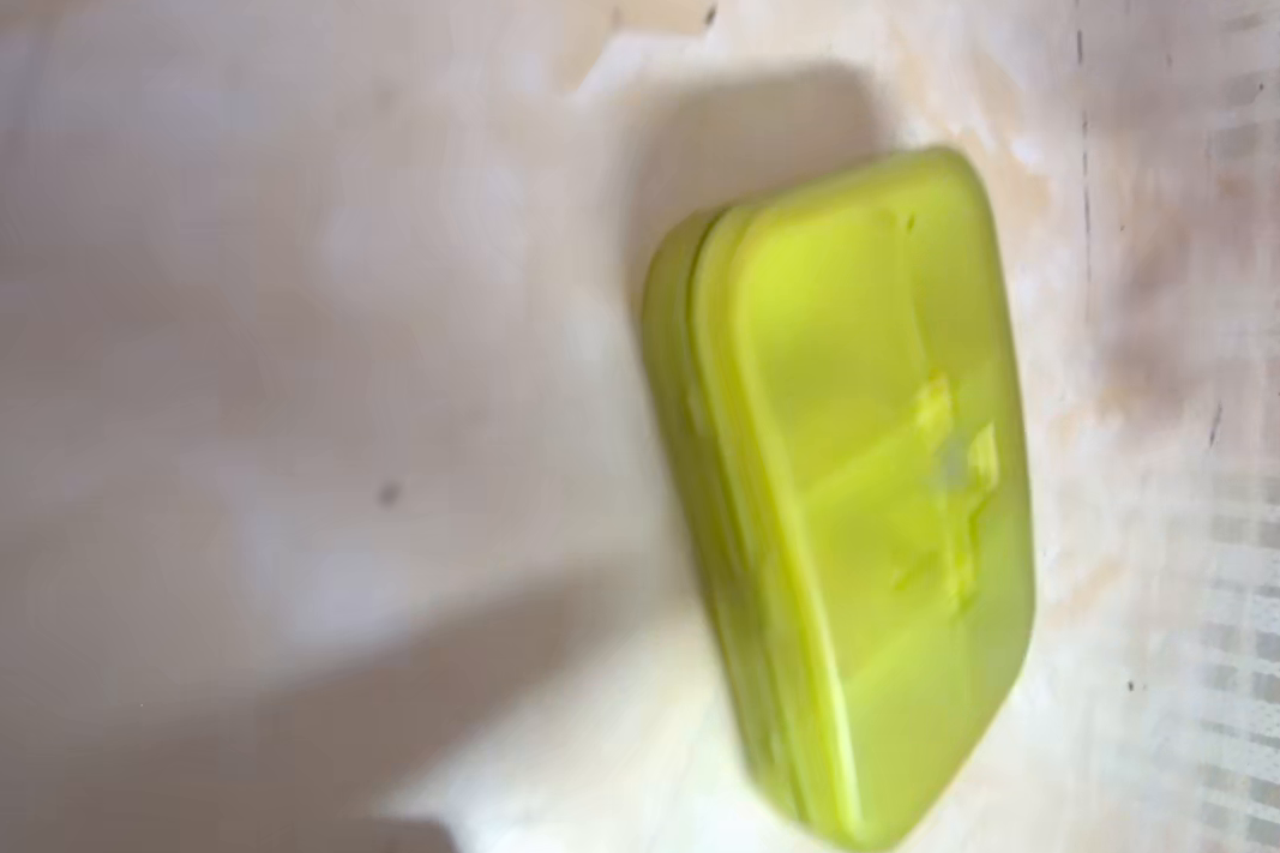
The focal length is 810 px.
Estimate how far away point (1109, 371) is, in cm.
24.5
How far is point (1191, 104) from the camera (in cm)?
29.1
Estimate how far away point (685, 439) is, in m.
0.11
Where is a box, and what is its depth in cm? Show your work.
Position in the image: (851, 494)
Edges: (794, 189), (940, 797)
Apparent span = √((940 − 794)² + (797 − 189)²) = 625 px
True span ≈ 9.5 cm
Distance from the camera = focal length × true span ÷ apparent span = 810 × 9.5 ÷ 625 = 12.3 cm
